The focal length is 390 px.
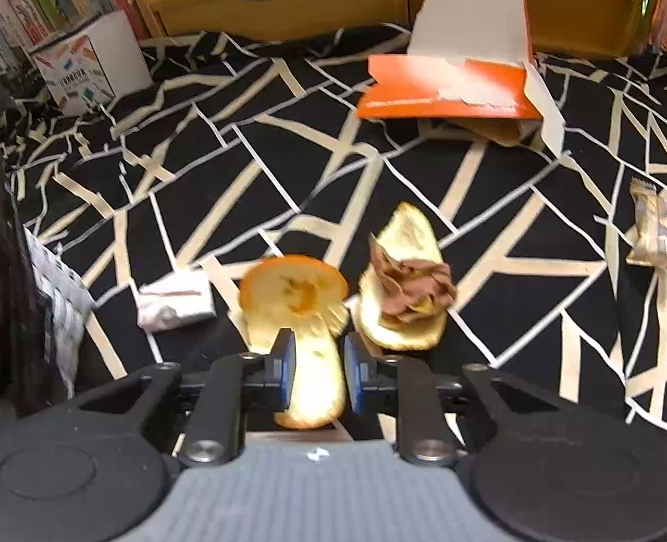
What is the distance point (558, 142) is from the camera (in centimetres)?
19.8

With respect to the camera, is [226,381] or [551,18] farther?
[551,18]

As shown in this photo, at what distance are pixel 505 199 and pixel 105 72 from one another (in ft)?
1.185

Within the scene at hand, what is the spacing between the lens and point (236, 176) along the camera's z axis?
0.814 ft

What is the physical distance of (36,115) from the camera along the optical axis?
0.343 m

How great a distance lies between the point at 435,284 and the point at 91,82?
14.55 inches

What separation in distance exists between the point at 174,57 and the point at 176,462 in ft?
1.289

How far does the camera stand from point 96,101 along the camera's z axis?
320mm

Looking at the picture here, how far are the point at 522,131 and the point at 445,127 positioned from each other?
5.4 cm

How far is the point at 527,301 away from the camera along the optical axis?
0.591ft

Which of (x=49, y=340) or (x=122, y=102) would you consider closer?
(x=49, y=340)

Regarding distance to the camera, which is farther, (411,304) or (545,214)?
(545,214)

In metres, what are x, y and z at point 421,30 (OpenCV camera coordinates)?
(0.071, -0.187, 0.258)

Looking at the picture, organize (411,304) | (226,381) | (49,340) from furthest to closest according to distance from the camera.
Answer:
1. (411,304)
2. (49,340)
3. (226,381)

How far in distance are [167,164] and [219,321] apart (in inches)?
5.53

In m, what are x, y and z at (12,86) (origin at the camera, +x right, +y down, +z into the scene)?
(-0.413, -0.232, 0.330)

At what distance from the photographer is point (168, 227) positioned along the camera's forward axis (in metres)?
0.235

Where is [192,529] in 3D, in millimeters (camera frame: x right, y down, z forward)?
(-18, 35, 41)

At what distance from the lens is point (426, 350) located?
17.7cm

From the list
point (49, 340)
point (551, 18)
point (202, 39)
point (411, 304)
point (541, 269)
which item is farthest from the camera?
point (202, 39)

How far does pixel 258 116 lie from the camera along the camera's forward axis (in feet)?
0.909

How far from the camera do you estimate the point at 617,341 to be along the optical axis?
0.521ft

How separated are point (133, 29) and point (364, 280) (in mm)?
350
